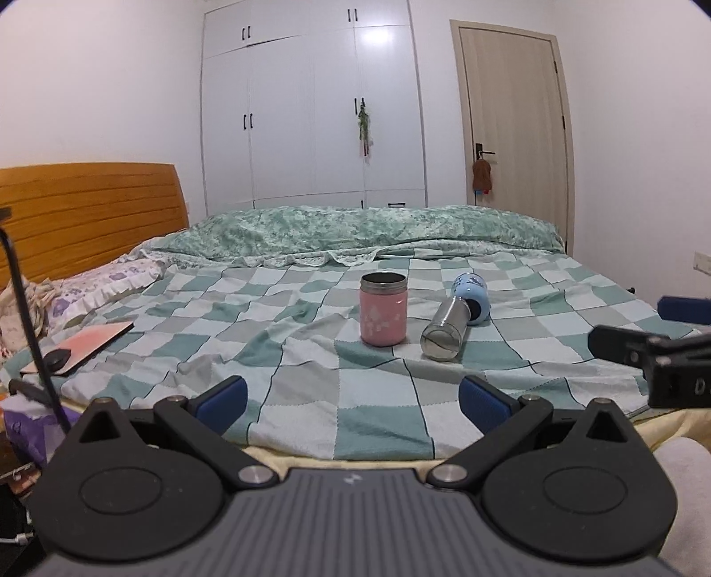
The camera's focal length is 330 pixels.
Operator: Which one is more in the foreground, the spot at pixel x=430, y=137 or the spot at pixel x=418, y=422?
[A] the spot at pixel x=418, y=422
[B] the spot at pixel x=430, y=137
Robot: [A] the spot at pixel x=418, y=422
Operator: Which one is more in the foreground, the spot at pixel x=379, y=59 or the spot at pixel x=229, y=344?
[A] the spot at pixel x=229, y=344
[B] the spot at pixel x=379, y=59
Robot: [A] the spot at pixel x=229, y=344
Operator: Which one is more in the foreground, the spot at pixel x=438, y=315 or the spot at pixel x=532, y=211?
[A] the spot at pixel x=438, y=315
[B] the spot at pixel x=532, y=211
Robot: [A] the spot at pixel x=438, y=315
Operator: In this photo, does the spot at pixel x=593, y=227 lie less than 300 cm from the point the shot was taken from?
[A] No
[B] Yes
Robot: [B] Yes
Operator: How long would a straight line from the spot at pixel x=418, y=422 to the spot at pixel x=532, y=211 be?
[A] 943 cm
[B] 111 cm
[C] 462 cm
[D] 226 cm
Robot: [D] 226 cm
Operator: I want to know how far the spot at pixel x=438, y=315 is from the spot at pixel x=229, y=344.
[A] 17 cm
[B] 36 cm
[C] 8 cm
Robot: [B] 36 cm
